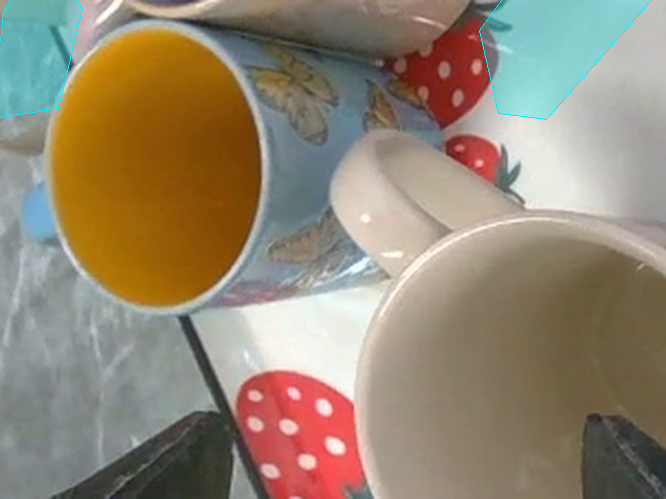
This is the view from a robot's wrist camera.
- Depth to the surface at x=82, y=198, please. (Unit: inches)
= 12.1
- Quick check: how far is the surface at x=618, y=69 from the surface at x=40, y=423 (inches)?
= 13.3
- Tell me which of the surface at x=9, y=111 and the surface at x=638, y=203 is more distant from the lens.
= surface at x=9, y=111
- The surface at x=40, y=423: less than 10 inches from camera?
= No.
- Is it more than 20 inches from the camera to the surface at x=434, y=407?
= No.
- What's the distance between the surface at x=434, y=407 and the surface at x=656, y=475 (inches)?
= 4.9
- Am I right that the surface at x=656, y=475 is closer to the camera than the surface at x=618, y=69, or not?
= Yes.
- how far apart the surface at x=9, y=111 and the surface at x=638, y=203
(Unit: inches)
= 12.7
